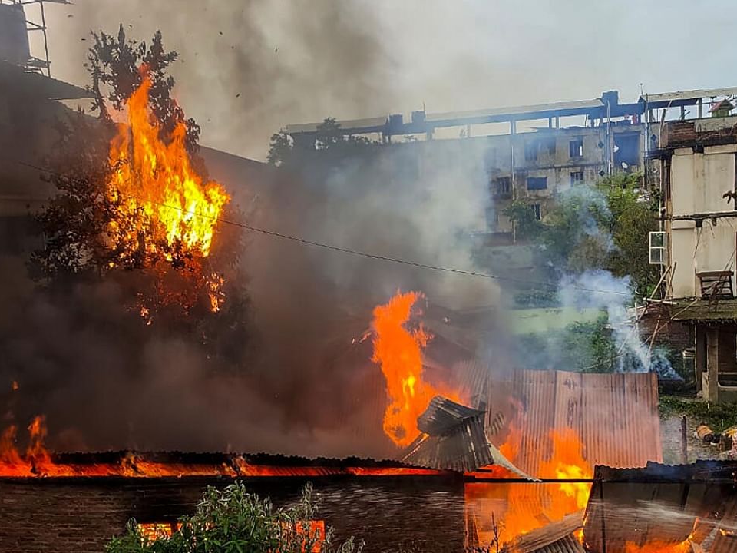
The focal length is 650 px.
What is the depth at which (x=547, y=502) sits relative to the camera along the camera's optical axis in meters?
9.09

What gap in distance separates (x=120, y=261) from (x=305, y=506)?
11.4 metres

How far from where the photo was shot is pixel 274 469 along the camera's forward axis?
8.35m

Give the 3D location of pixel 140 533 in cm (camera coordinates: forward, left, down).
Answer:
(476, 165, 186)

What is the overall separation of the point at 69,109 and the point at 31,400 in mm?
7740

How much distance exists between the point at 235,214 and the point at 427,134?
1515 centimetres

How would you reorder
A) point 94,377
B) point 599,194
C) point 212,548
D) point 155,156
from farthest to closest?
point 599,194 > point 155,156 > point 94,377 > point 212,548

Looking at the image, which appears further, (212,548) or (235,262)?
(235,262)

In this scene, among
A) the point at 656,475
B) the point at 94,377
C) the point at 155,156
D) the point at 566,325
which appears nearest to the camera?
the point at 656,475

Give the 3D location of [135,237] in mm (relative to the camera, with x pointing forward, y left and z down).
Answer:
(15706, 5564, -926)

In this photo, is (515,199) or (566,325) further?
(515,199)

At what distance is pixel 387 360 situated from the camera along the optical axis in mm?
13488

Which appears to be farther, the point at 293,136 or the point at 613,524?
the point at 293,136

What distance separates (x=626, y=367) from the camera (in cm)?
1968

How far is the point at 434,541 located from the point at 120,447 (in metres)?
5.24

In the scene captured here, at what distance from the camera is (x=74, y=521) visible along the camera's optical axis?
8479 mm

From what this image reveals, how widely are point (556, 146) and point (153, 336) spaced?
29.4 metres

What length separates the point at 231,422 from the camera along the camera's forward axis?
438 inches

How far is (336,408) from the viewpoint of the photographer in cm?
1178

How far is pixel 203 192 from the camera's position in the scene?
667 inches

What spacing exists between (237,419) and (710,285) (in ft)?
49.7

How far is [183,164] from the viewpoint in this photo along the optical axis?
1661 centimetres

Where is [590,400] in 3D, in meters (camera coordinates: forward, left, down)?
(10.94, -3.73, 2.08)
